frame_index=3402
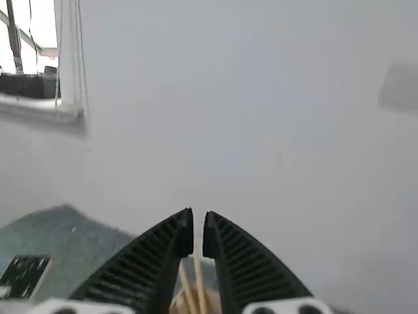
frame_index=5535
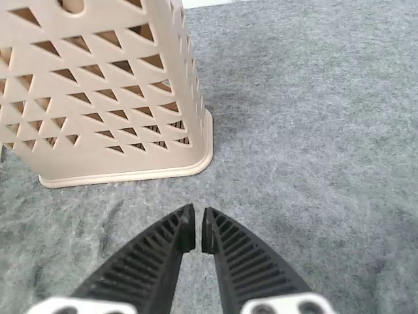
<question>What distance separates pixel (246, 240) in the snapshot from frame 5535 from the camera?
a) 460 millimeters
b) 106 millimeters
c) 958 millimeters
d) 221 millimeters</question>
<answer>b</answer>
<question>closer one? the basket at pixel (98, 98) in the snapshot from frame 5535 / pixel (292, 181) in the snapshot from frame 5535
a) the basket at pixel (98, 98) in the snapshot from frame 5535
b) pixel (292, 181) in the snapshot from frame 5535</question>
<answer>a</answer>
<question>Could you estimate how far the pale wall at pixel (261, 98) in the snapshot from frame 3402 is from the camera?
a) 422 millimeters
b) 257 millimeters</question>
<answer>a</answer>
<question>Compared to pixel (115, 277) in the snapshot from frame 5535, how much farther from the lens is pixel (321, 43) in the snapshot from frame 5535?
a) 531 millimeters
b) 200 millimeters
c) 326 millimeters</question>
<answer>b</answer>
